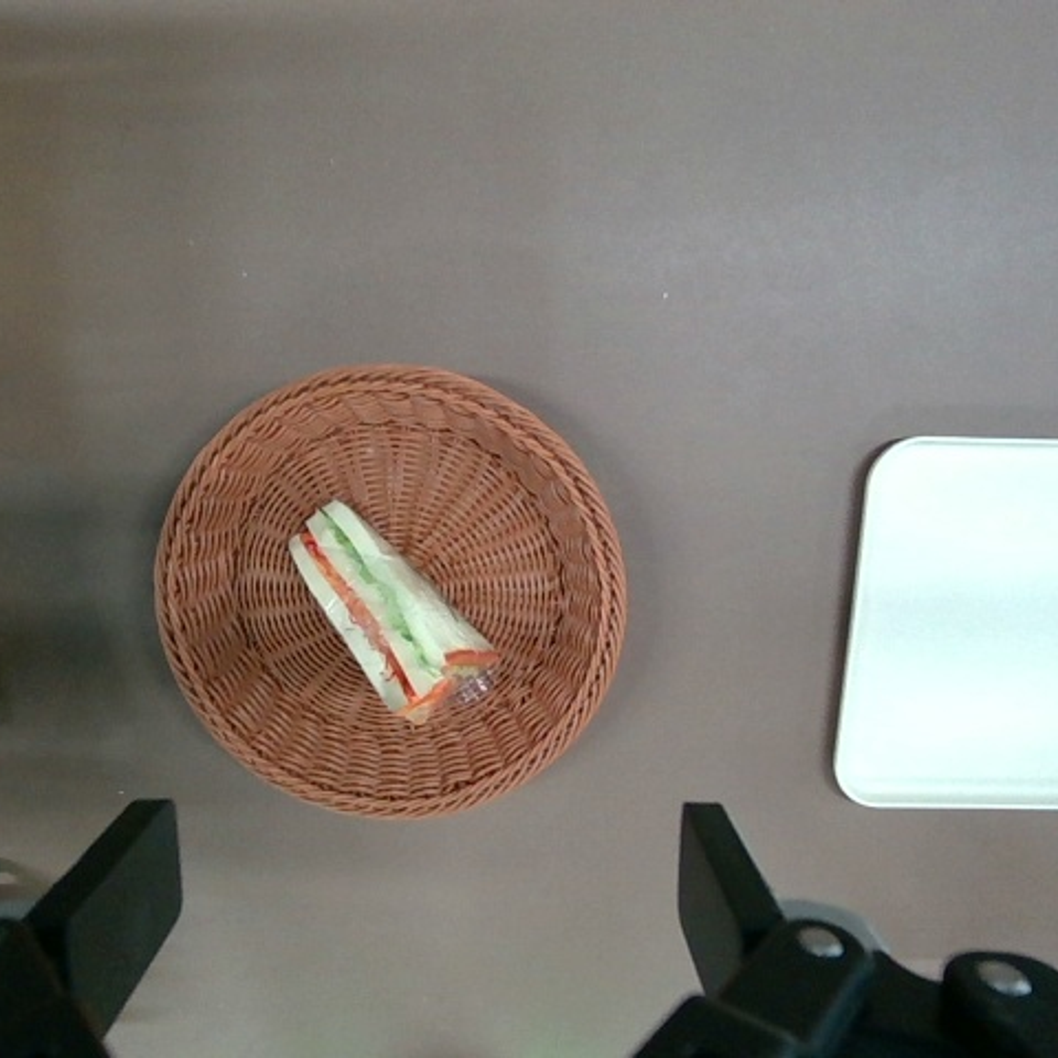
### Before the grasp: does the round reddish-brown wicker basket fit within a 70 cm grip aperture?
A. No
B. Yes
B

